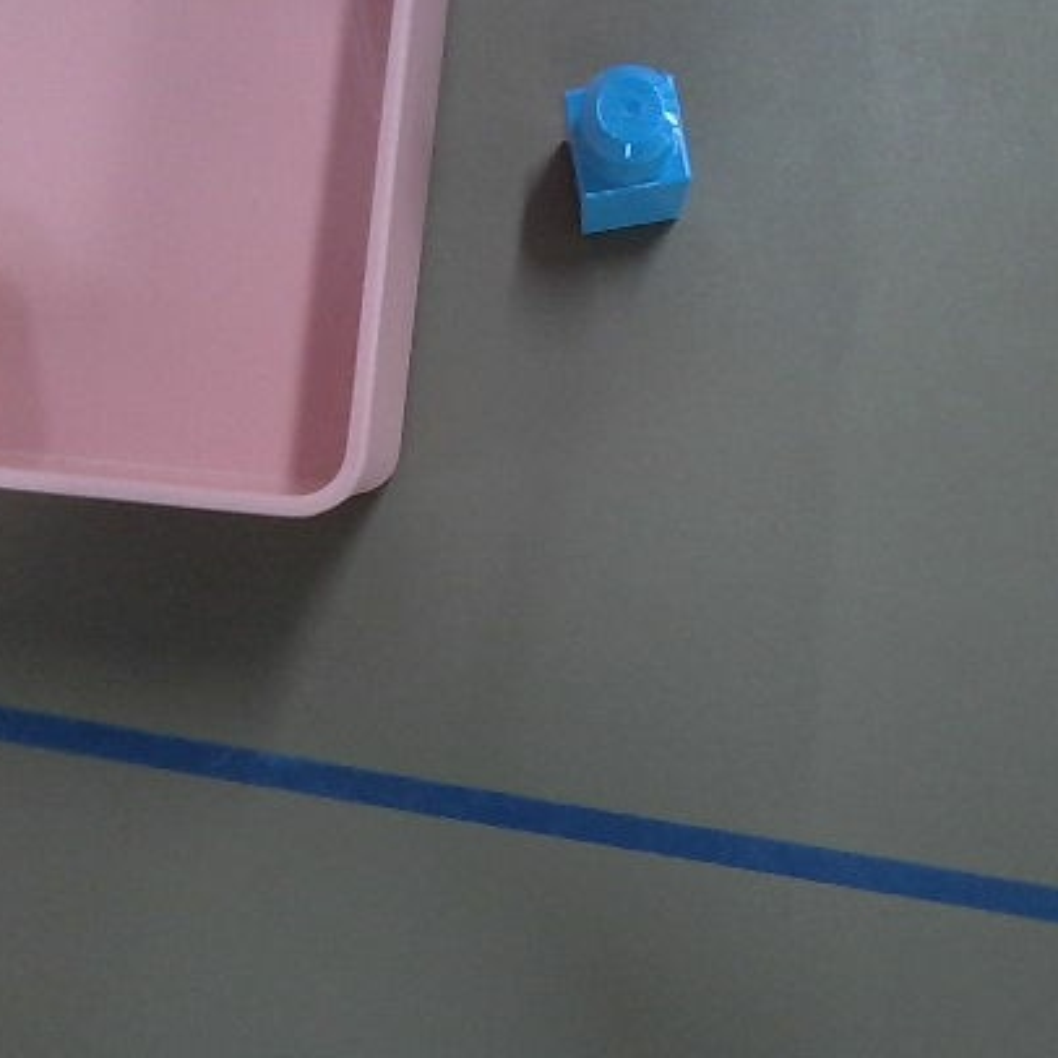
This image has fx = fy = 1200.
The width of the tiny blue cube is 0.03 metres.
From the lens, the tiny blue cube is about 0.31 metres away.
